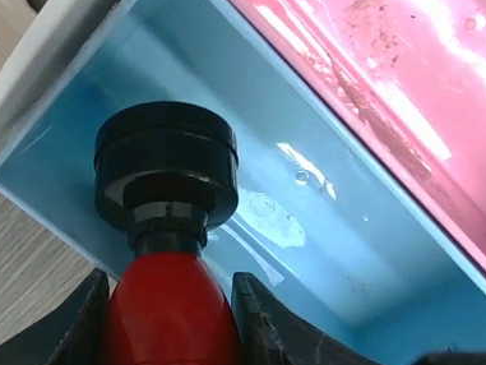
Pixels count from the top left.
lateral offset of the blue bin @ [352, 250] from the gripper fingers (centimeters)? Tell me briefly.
About 7.1 cm right.
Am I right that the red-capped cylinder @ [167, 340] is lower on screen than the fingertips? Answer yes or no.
Yes.
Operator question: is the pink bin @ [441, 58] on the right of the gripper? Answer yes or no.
yes
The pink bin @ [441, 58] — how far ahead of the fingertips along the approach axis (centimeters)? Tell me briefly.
6.0 cm.
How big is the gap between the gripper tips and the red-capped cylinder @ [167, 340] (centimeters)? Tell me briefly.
I'd put it at 4.5 cm.
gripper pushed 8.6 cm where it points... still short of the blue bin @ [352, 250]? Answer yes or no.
no
